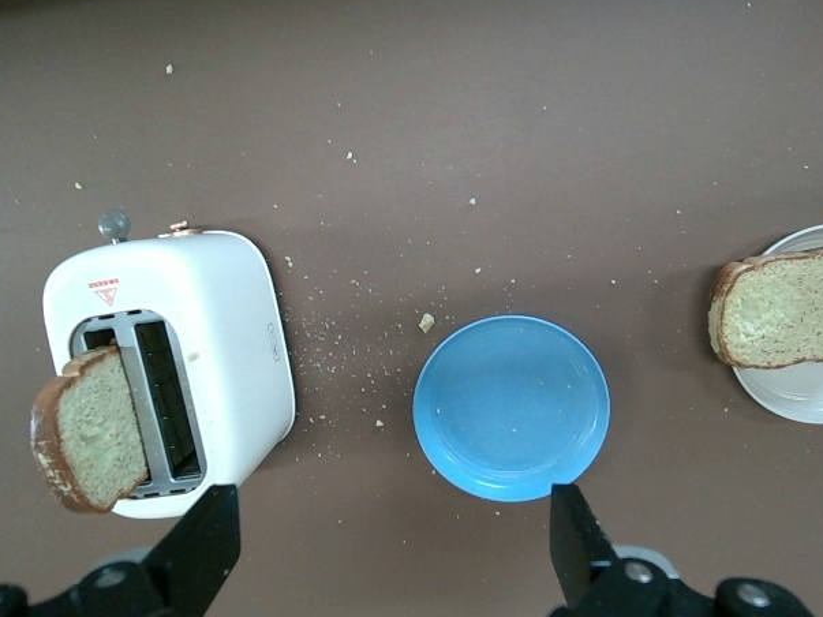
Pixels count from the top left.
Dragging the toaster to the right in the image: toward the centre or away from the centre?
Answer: toward the centre
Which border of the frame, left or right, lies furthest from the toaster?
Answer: right
